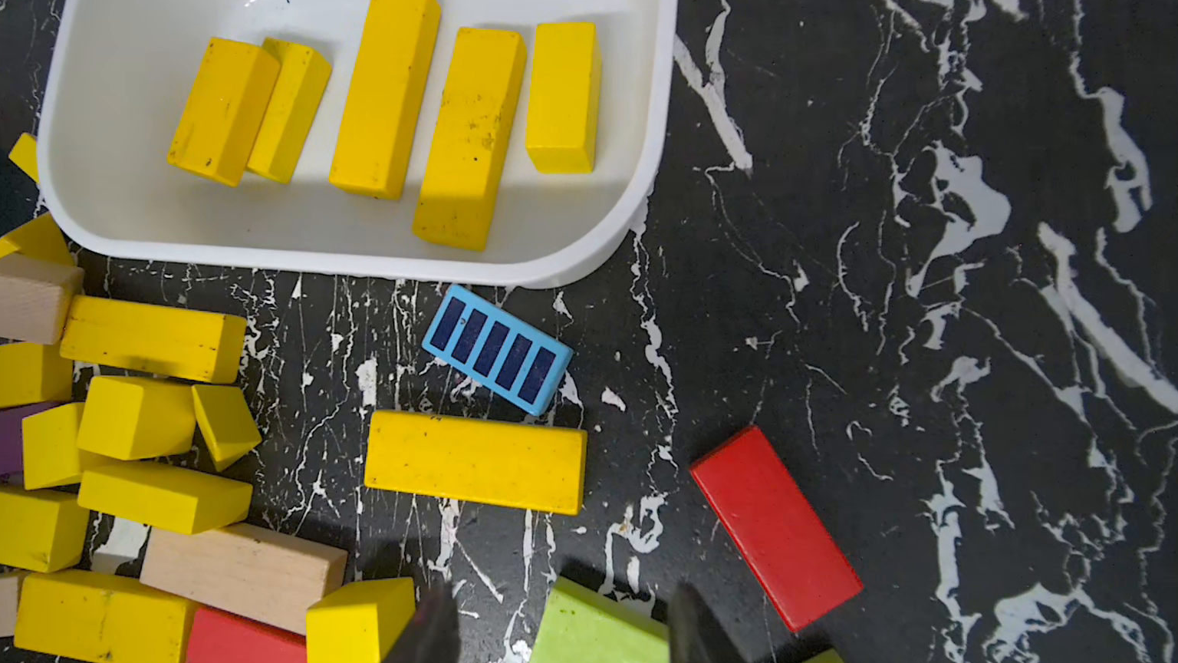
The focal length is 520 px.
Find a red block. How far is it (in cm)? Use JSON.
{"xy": [775, 528], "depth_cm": 18.3}
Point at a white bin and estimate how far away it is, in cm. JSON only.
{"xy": [113, 89], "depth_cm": 22.3}
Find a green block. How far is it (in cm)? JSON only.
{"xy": [599, 647], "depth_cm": 18.9}
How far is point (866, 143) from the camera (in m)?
0.208
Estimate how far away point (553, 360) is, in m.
0.207
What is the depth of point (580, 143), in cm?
20.2
